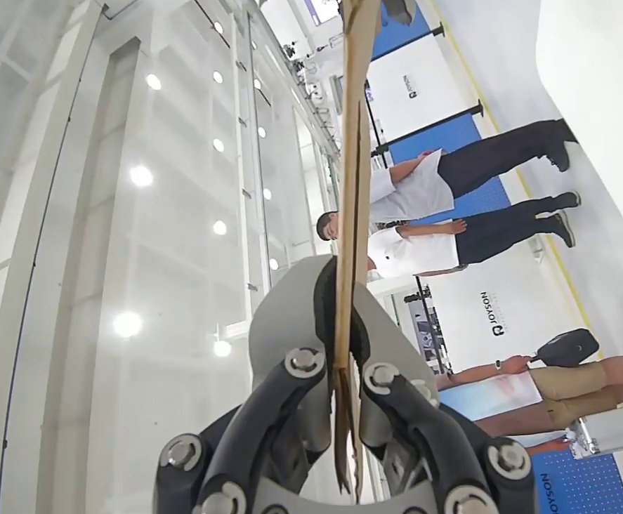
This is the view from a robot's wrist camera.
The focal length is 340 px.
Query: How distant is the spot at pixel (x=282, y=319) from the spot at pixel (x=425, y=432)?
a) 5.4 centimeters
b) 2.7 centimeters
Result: a)
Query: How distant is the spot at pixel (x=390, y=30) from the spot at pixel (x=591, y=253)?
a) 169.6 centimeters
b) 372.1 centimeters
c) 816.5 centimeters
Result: b)
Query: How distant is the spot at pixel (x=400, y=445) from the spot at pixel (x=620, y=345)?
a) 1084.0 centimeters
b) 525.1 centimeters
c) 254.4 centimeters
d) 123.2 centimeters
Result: c)
